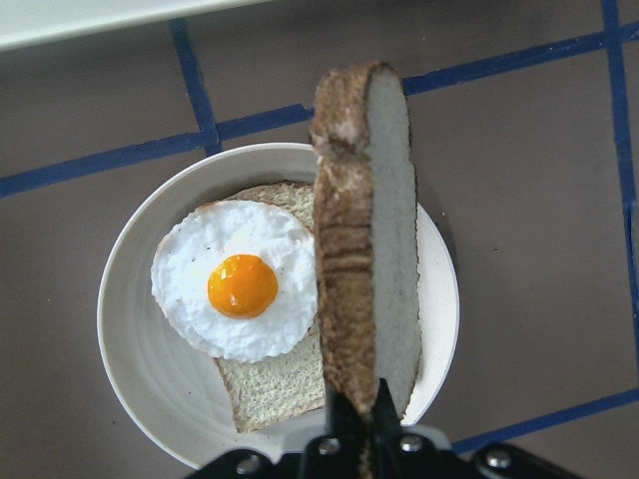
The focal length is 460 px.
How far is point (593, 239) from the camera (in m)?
0.294
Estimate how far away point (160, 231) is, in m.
0.252
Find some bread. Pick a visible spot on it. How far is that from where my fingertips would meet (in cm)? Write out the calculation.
Where the fingertips would meet: at (356, 409), depth ≈ 16.0 cm
Bread: at (364, 214), depth ≈ 12.2 cm
Ahead = object depth − fingertip depth = 12.2 − 16.0 = -3.8 cm
Right of the fingertips ≈ 0.0 cm
Down from the fingertips ≈ -6.6 cm
Total distance = √(ahead² + right² + down²) = √((-3.8)² + 0.0² + (-6.6)²) = 7.6 cm
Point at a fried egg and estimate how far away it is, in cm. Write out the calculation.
Pixel: (234, 286)
Opposite edges: (233, 201), (233, 358)
Size in the image = 358 − 201 = 157 px
Real size ≈ 8.7 cm
Depth = focal length × real size / size in the image = 460 × 8.7 / 157 = 25.5 cm
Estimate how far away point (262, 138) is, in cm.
26.0
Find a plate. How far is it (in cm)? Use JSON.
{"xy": [167, 384], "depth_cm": 27.0}
